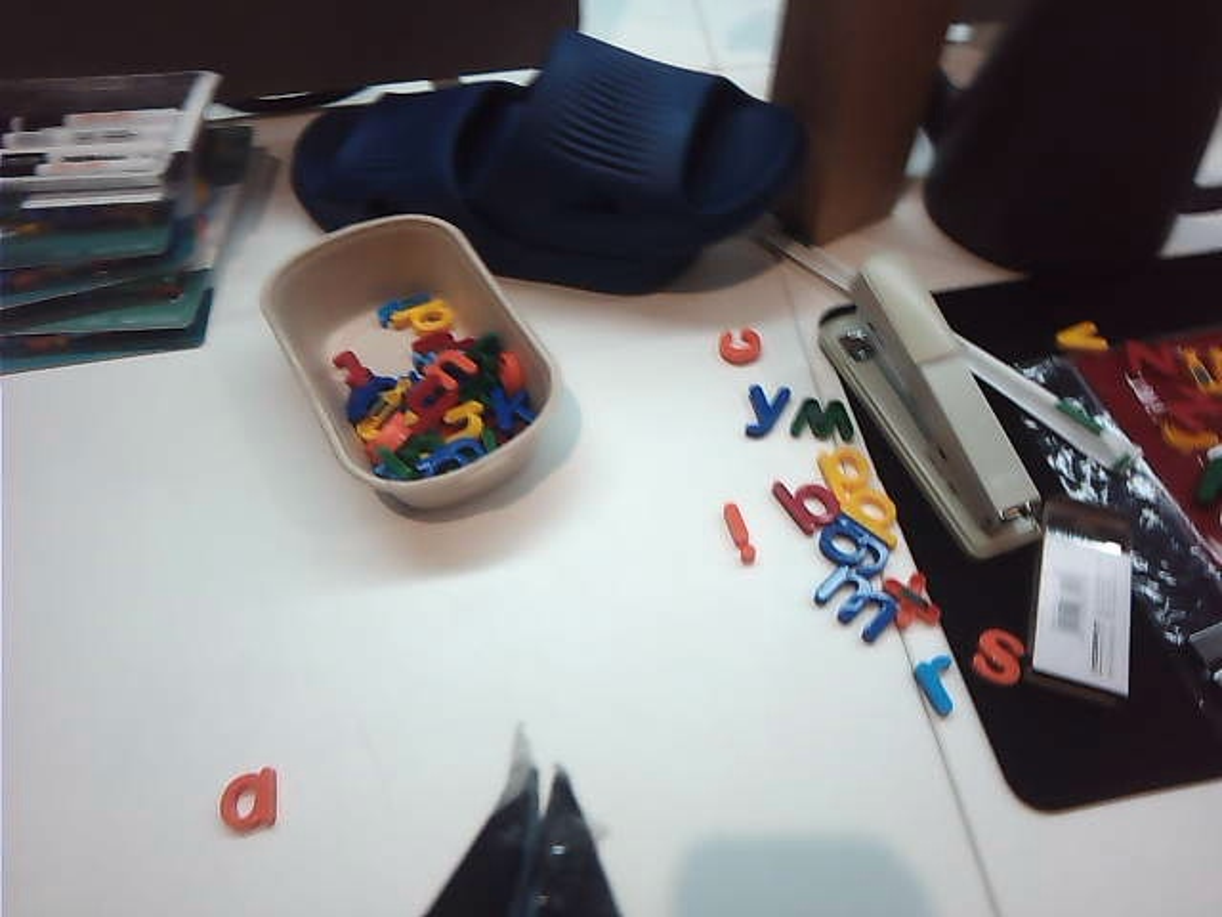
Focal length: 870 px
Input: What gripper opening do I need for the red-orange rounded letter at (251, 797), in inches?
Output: 1.0 inches
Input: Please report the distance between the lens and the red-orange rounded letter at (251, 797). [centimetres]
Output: 36.5 centimetres
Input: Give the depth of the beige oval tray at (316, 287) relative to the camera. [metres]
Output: 0.494 metres
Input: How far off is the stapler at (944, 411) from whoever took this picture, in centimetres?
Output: 40.9 centimetres
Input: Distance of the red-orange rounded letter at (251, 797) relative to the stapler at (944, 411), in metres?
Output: 0.350 metres
